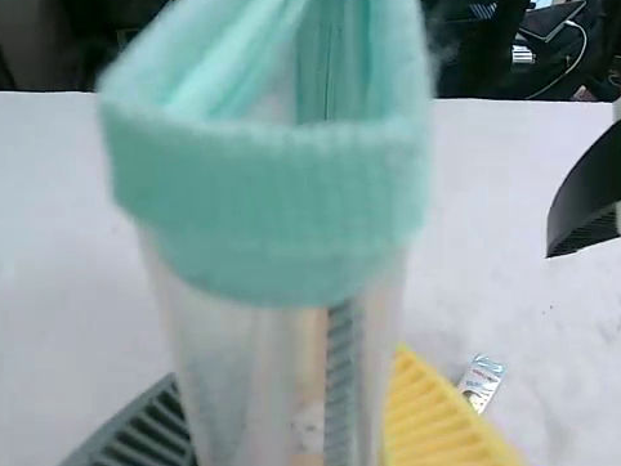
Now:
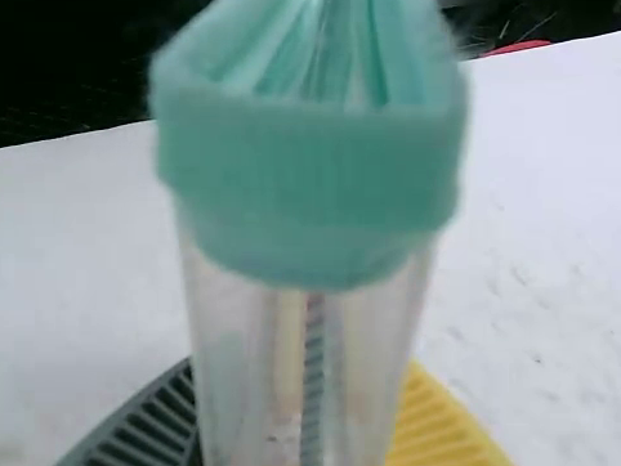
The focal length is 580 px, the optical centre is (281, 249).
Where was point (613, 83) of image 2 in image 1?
out of view
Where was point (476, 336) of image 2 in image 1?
out of view
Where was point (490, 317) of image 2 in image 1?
out of view
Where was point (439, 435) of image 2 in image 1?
on the gripper
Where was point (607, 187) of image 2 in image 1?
out of view
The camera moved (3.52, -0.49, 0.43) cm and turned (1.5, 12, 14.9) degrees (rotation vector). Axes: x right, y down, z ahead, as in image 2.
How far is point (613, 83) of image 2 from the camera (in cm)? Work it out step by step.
In image 1: out of view, so can't triangulate
Estimated depth ≈ 55.2 cm
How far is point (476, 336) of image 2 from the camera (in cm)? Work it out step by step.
In image 1: out of view, so can't triangulate
Estimated depth ≈ 31.2 cm
